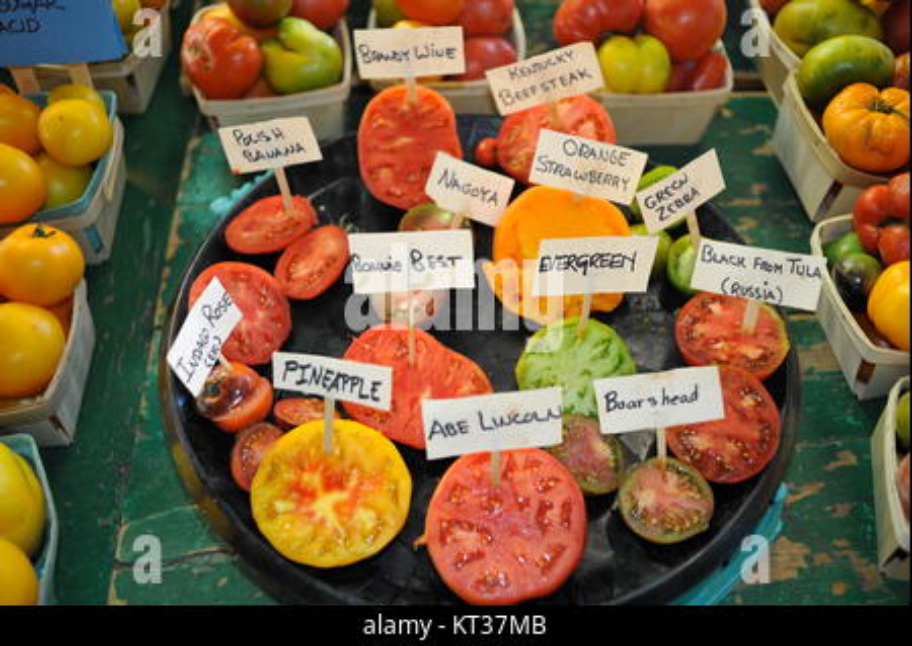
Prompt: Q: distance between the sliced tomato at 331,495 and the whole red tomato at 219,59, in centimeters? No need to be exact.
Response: 43 cm.

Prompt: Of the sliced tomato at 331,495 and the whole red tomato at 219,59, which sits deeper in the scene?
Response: The whole red tomato.

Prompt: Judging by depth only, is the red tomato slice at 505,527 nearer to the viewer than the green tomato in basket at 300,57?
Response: Yes.

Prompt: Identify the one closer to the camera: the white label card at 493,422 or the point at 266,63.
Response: The white label card at 493,422.

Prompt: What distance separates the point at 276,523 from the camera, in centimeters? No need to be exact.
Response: 75 cm.

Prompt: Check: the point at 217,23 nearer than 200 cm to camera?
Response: Yes.

